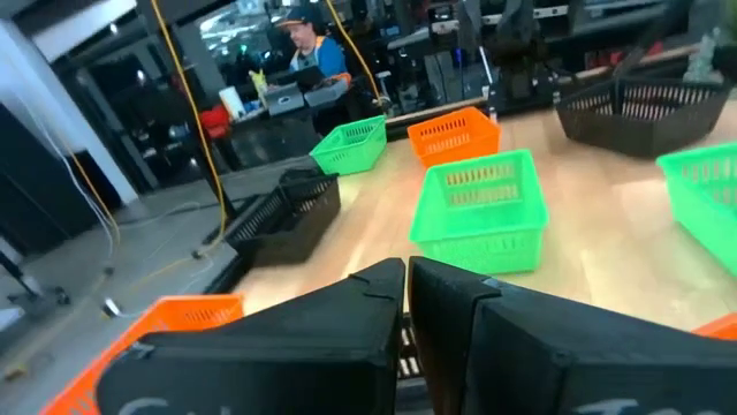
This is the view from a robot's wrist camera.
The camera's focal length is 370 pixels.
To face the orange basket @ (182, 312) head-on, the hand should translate 194 millimeters to the left and 159 millimeters down.
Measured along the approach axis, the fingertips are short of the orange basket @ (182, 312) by 205 millimeters.
